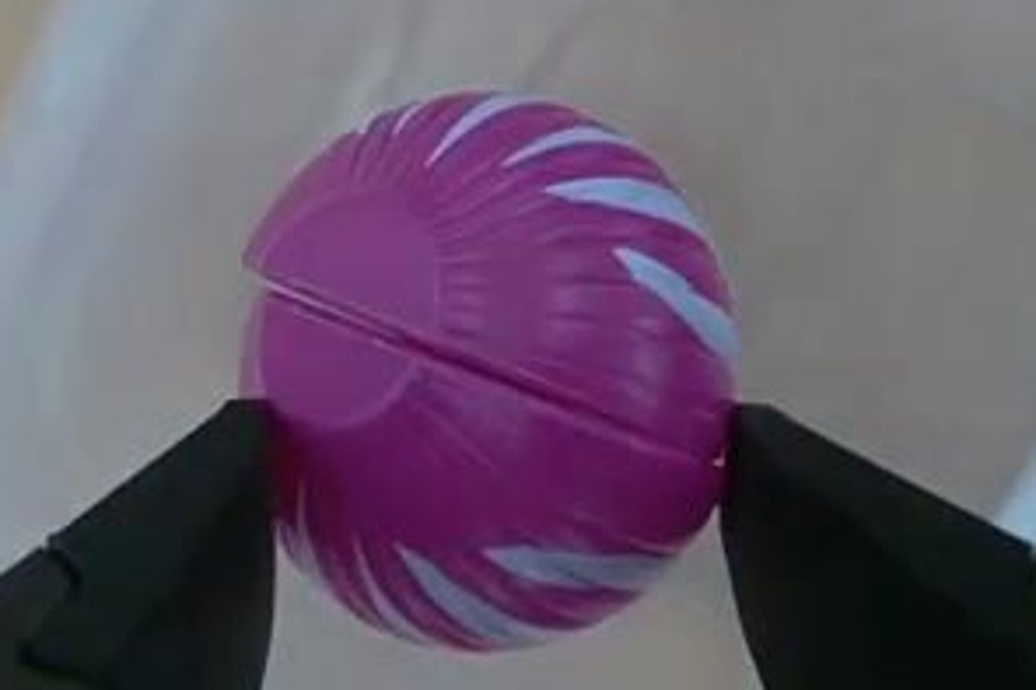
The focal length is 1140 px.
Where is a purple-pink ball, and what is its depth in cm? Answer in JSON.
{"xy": [491, 373], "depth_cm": 9.5}
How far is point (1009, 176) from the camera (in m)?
0.154
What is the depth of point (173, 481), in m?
0.087
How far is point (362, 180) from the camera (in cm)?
10.6
